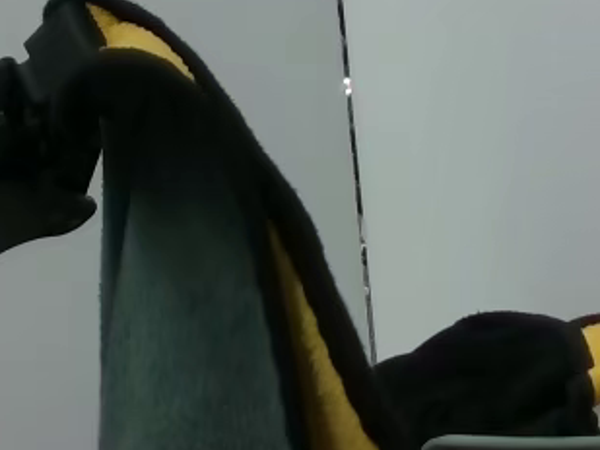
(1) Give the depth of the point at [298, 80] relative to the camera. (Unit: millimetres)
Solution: 939 millimetres
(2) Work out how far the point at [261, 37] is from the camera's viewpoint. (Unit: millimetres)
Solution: 930 millimetres
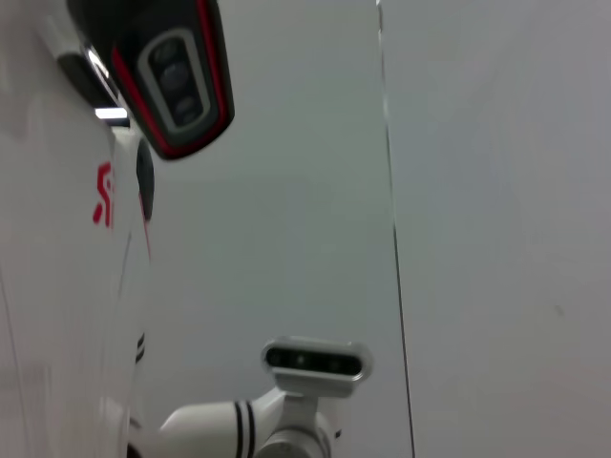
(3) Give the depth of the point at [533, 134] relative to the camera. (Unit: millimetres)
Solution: 951 millimetres
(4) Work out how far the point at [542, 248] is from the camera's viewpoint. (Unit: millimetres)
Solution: 923 millimetres
